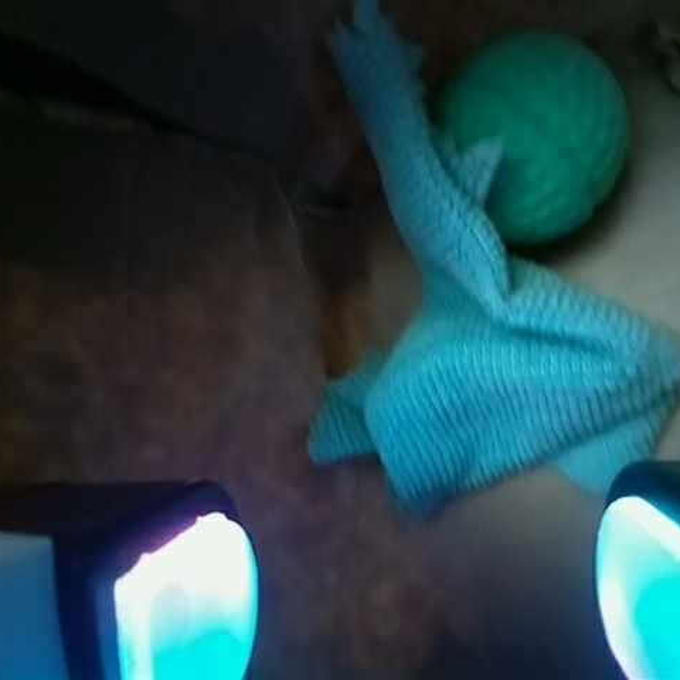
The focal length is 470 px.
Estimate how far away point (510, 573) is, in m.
0.112
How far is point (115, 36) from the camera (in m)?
0.077
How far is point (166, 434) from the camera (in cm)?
9.2
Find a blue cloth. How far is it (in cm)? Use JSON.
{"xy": [514, 390], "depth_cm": 9.4}
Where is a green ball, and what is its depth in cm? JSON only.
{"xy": [539, 131], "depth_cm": 8.6}
